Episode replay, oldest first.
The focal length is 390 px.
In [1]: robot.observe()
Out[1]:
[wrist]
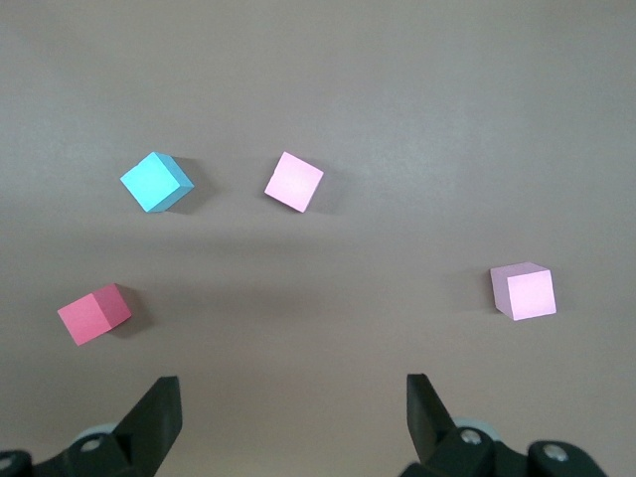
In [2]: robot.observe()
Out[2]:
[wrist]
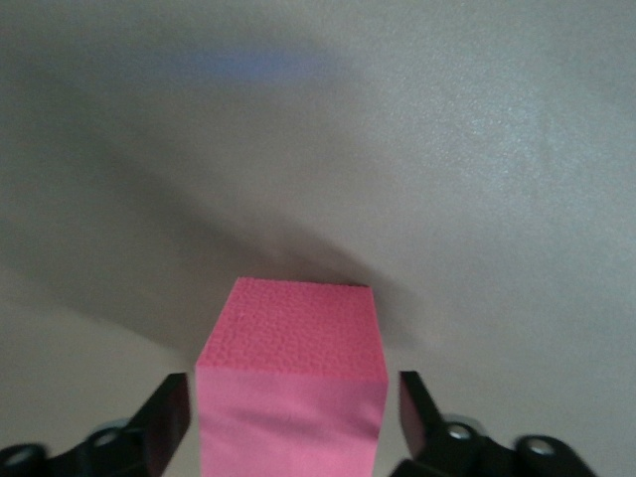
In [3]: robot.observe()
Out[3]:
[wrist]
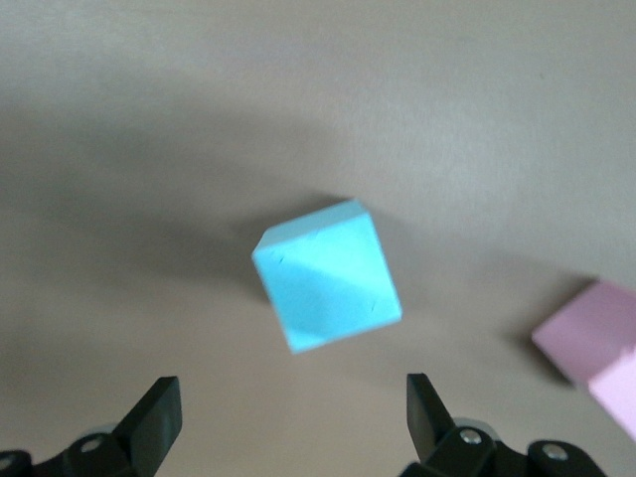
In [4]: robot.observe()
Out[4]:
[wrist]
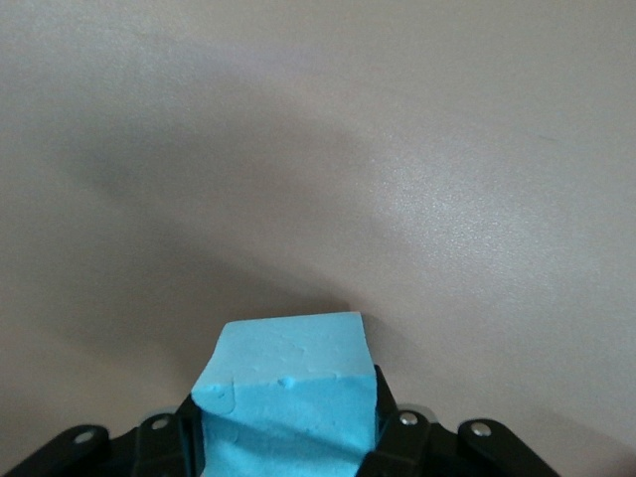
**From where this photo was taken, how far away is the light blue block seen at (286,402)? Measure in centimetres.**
11.7 cm

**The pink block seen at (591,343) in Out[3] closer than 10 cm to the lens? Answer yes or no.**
no

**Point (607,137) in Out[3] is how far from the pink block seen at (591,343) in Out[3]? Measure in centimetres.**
12.5 cm

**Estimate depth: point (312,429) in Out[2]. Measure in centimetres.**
12.1 cm

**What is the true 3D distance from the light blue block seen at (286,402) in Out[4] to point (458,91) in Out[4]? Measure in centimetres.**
14.1 cm

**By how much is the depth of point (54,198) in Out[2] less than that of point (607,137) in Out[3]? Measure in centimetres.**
7.5 cm

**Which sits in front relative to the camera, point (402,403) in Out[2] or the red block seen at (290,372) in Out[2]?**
the red block seen at (290,372) in Out[2]

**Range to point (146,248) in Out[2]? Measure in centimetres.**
16.4 cm

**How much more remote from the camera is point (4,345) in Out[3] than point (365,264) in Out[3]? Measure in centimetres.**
7.6 cm

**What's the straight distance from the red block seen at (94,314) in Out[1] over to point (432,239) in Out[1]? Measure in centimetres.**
49.8 cm

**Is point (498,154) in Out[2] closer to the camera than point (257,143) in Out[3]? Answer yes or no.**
yes

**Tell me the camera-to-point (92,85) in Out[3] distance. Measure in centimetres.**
22.3 cm

